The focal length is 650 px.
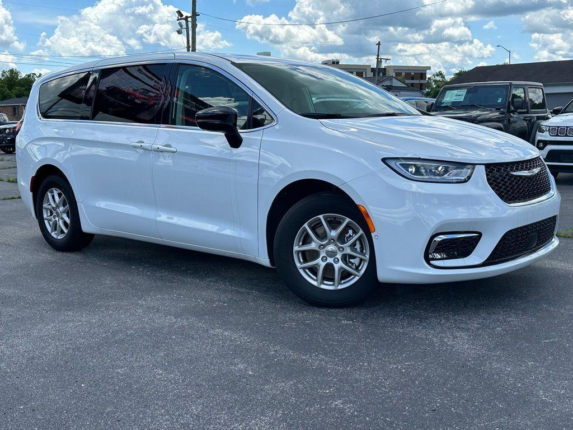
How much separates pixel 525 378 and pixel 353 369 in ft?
2.82

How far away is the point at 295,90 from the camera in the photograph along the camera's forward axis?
4879 mm

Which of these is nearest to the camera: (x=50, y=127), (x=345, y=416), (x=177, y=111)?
(x=345, y=416)

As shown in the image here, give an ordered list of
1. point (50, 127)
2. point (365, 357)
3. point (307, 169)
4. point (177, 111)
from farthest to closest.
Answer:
point (50, 127) → point (177, 111) → point (307, 169) → point (365, 357)

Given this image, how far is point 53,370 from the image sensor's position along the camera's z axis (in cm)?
346

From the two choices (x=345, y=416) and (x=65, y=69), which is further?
(x=65, y=69)

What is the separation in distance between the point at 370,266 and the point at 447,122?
1.43 m

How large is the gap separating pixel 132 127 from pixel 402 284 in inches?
99.2

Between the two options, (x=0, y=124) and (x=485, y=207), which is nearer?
(x=485, y=207)

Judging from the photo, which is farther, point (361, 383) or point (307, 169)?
point (307, 169)

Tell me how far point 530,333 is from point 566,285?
1.17m

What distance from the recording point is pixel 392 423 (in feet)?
9.27

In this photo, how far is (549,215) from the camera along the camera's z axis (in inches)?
175

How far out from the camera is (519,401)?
9.85ft

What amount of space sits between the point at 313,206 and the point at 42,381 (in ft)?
6.34

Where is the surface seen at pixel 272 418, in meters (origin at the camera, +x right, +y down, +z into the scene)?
(-0.06, 0.91, 2.89)

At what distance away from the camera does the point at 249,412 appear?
9.70 ft

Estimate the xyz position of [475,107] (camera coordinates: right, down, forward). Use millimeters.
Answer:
(3620, -2065, 12461)

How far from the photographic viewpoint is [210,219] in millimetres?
4867

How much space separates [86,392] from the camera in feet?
10.4

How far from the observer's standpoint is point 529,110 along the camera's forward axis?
12758 millimetres

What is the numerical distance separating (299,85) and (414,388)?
2.64 meters

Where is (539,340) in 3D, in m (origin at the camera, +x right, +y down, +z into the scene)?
(1.46, 0.72, 3.75)
